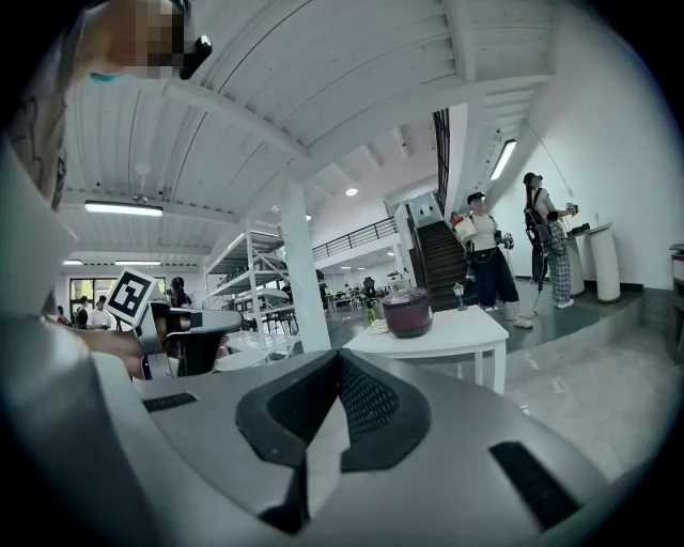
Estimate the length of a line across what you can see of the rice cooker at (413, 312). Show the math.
True size ≈ 23.7 cm
Edges: (385, 317), (431, 309)
Size in pixels = √((431 - 385)² + (317 - 309)²) = 47 px
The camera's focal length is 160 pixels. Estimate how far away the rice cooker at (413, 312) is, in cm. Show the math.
Distance = focal length · true size / size in pixels = 160 · 23.7 / 47 = 80.7 cm
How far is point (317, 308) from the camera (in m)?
1.862
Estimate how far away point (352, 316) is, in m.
4.681
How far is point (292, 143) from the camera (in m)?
1.548
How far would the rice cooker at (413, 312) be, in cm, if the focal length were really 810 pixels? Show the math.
Distance = focal length · true size / size in pixels = 810 · 23.7 / 47 = 408.4 cm
